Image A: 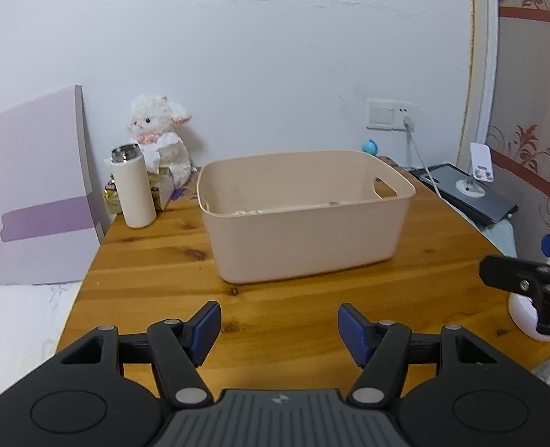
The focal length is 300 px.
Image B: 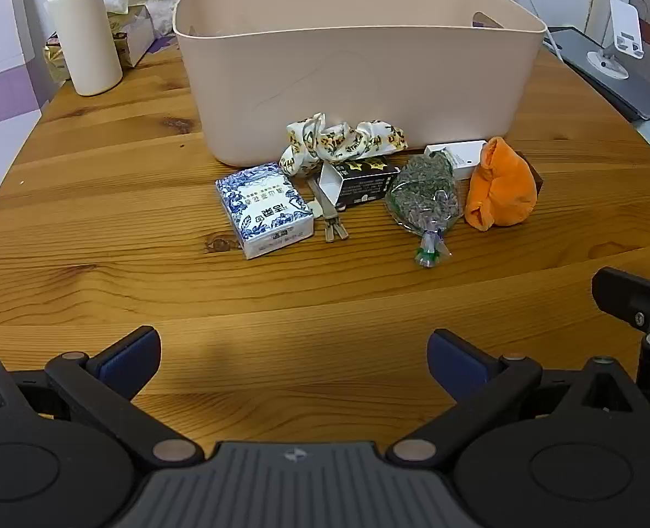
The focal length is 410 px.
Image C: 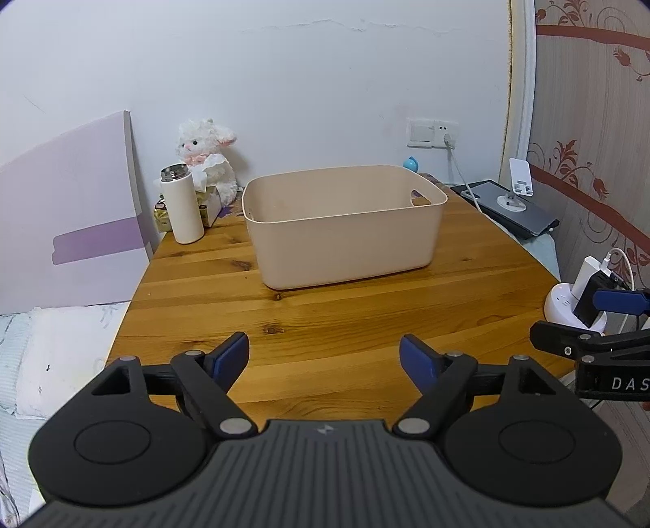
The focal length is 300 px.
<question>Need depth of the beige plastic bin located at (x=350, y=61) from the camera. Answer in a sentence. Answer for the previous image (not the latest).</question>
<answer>The depth of the beige plastic bin located at (x=350, y=61) is 238 millimeters.</answer>
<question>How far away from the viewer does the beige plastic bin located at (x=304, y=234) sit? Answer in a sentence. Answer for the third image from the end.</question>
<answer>In camera coordinates, the beige plastic bin located at (x=304, y=234) has a depth of 362 millimeters.</answer>
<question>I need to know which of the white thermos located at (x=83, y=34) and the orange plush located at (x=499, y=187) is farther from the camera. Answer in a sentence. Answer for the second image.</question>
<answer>Comparing the white thermos located at (x=83, y=34) with the orange plush located at (x=499, y=187), the object at greater depth is the white thermos.</answer>
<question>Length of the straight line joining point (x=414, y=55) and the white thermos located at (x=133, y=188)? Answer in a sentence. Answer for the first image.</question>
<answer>The segment joining point (x=414, y=55) and the white thermos located at (x=133, y=188) has a length of 821 millimeters.</answer>
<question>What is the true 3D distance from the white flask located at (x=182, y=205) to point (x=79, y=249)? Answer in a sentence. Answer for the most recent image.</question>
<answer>The 3D distance between the white flask located at (x=182, y=205) and point (x=79, y=249) comes to 492 millimeters.</answer>
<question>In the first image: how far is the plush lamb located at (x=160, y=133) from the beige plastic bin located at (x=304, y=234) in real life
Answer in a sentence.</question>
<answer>The vector from the beige plastic bin located at (x=304, y=234) to the plush lamb located at (x=160, y=133) has a length of 460 millimeters.</answer>
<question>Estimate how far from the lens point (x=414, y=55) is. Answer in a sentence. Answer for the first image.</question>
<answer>The distance from the camera to point (x=414, y=55) is 721 millimeters.</answer>
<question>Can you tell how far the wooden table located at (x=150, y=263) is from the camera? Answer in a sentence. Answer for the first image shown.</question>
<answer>The wooden table located at (x=150, y=263) sits 450 millimeters from the camera.</answer>
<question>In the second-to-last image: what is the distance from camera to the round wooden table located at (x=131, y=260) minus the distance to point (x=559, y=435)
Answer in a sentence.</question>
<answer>The camera's distance to the round wooden table located at (x=131, y=260) is greater than its distance to point (x=559, y=435) by 198 millimeters.</answer>
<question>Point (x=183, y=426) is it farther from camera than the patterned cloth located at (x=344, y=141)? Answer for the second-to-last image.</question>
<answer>Nope.</answer>
